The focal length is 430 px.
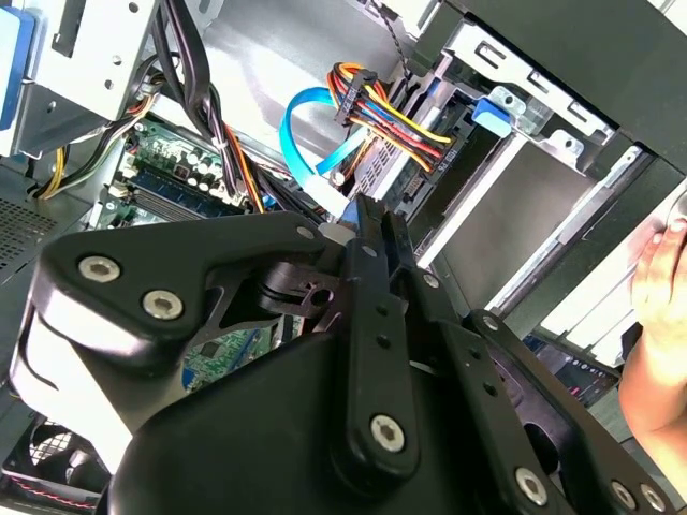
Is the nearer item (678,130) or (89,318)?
(89,318)

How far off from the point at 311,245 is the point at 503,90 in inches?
4.65

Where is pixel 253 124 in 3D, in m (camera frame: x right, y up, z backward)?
(-0.069, 0.102, -0.333)

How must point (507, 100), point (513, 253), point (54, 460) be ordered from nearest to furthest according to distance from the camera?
point (507, 100)
point (513, 253)
point (54, 460)

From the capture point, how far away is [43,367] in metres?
0.07

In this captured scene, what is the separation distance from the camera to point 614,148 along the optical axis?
17.9 centimetres

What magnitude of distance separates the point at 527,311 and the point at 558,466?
13.0cm

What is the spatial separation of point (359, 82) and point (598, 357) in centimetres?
45.2

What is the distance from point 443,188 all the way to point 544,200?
0.08 metres

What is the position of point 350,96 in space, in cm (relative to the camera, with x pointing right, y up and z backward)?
(0.3, 6.7, -17.8)

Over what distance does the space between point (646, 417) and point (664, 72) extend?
489mm

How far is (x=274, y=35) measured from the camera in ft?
0.99

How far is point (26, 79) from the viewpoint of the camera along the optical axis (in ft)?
0.54

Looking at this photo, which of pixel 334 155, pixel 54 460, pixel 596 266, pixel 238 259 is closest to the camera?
pixel 238 259

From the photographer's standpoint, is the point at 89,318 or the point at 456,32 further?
the point at 456,32

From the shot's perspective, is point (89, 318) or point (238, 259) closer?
point (89, 318)

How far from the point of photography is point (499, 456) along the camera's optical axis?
68 millimetres

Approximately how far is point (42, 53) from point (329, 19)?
19.7 cm

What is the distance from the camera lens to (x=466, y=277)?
29.0 centimetres

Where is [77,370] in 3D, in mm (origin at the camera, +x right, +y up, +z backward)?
(-42, -18, -67)

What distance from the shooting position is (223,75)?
12.37 inches

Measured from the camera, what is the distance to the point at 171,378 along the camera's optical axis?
7.2 centimetres

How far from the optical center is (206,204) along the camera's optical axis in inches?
12.99
